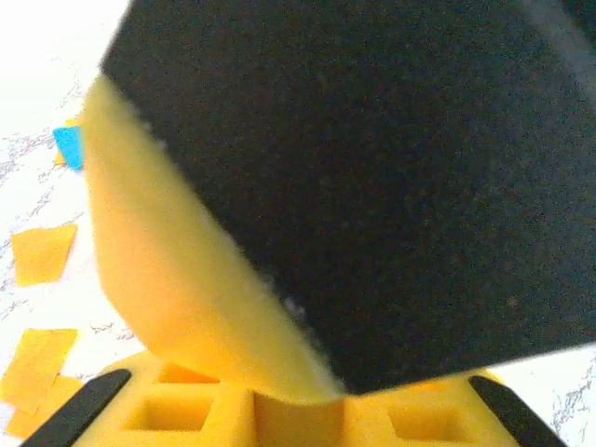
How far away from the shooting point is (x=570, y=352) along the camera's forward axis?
252 mm

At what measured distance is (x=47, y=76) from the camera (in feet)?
1.338

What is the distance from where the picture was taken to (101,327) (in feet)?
0.862

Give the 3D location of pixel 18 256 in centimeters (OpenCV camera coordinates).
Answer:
(-22.6, 2.8, 29.2)

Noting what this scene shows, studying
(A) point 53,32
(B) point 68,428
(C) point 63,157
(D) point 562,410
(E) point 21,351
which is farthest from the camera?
(A) point 53,32

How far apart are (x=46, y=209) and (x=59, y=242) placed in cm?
4.0

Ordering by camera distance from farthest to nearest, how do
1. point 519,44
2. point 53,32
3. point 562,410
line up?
1. point 53,32
2. point 562,410
3. point 519,44

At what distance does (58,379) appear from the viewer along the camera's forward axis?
24.5 centimetres

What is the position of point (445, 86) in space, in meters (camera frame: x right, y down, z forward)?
(0.013, -0.011, 0.031)

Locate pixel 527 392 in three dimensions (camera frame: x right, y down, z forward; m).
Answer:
(0.153, 0.113, 0.239)

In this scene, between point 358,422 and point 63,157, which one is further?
point 63,157

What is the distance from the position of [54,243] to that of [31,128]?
150 mm

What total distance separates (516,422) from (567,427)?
0.811 feet

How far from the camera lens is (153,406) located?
0.183 feet

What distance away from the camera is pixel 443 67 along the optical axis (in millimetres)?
30

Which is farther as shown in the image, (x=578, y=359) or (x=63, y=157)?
(x=63, y=157)

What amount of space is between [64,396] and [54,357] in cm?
2.9

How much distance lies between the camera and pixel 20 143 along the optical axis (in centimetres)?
35.6

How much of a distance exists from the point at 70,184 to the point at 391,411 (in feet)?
1.173

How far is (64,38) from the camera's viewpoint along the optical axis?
0.446 m

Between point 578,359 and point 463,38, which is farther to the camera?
point 578,359

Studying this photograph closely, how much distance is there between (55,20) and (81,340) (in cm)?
43.2

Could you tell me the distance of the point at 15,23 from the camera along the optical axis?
1.425 feet
